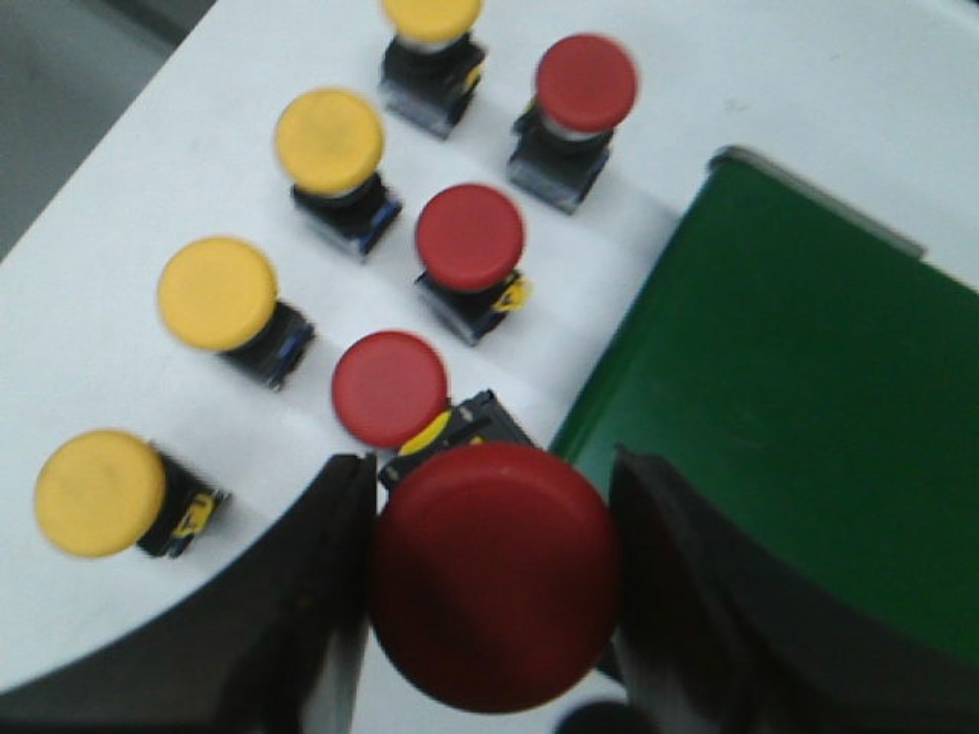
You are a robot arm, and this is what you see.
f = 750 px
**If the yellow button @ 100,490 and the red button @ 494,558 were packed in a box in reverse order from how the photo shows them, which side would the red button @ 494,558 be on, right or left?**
left

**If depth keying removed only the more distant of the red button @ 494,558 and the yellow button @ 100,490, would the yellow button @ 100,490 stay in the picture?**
no

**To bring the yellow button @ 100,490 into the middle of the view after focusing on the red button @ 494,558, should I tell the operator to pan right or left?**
left

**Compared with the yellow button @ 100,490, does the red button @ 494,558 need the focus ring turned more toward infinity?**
no

